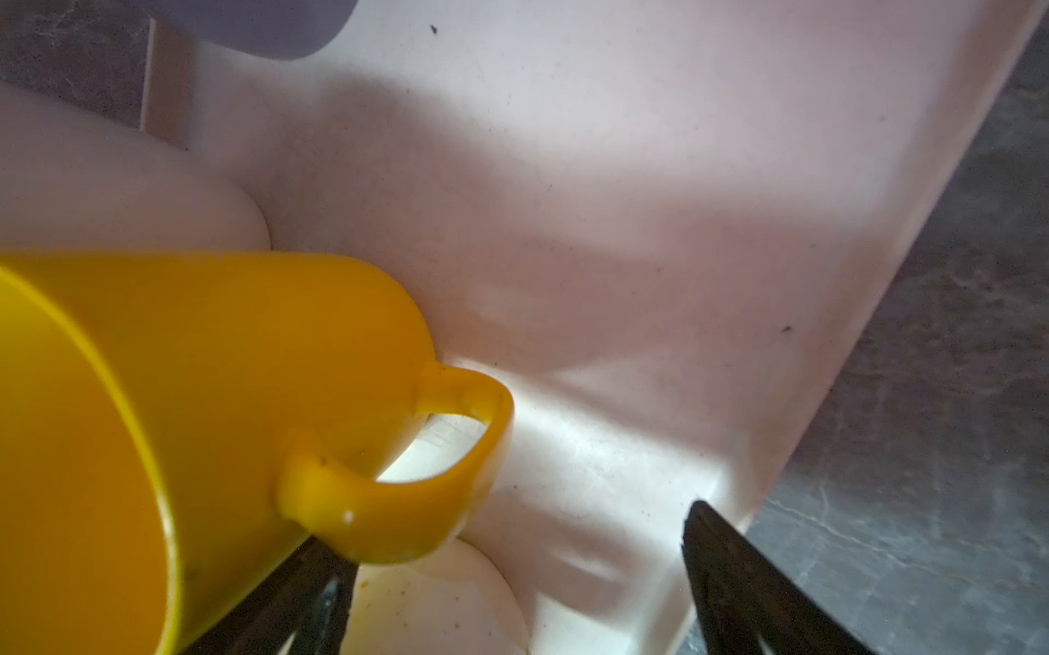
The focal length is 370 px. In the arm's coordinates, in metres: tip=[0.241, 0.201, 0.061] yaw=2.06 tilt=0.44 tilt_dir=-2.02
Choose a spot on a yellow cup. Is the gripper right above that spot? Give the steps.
Yellow cup: pixel (216, 389)
Where the gripper would land: (555, 447)
Gap right in the picture ≈ -0.044 m
Gap up in the picture ≈ 0.043 m
Picture right, in the arm's axes = (cos(yaw), sin(yaw)) = (cos(2.06), sin(2.06)) = (-0.470, 0.883)
Picture up, in the arm's axes = (-sin(yaw), cos(yaw)) = (-0.883, -0.470)
Move = gap right · picture right + gap up · picture up = -0.044 · (-0.470, 0.883) + 0.043 · (-0.883, -0.470) = (-0.017, -0.059) m
Goal = tip + move = (0.241, 0.201) + (-0.017, -0.059) = (0.224, 0.142) m
Distance to move = √((-0.017)² + (-0.059)²) = 0.061 m
Lined up (within 0.02 m)? 0.061 ≥ 0.02, so no
